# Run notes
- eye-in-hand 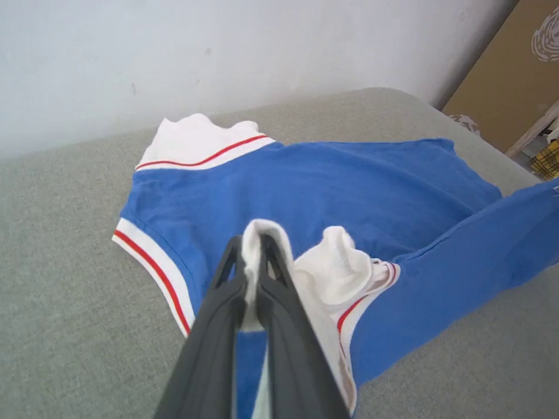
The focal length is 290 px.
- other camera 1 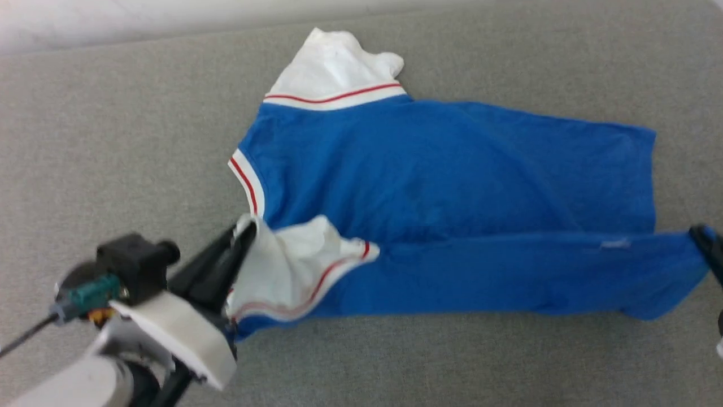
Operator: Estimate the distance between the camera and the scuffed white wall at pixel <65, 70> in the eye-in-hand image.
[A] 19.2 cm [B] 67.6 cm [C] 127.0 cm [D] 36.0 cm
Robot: [D]
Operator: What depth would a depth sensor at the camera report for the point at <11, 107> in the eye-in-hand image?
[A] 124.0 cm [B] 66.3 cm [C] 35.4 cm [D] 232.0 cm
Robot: [C]
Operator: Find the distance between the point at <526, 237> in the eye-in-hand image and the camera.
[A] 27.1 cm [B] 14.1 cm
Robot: [A]
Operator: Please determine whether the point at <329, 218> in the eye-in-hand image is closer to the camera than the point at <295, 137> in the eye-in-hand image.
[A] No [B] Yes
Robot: [B]
